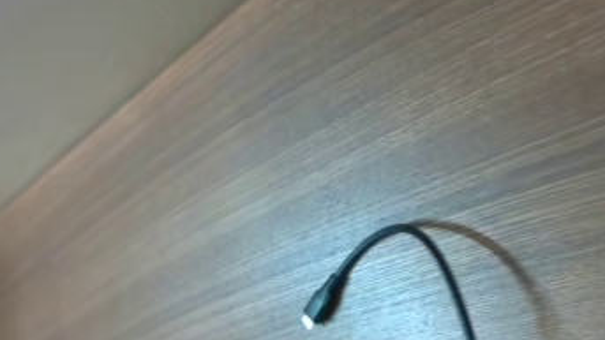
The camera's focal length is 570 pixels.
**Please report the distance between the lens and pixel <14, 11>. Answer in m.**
0.461 metres

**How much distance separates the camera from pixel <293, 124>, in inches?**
17.6 inches

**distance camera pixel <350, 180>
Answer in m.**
0.405 metres

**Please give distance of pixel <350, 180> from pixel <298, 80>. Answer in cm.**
9.4 centimetres

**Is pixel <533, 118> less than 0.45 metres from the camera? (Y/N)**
Y

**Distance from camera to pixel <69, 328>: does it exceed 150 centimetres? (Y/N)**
N

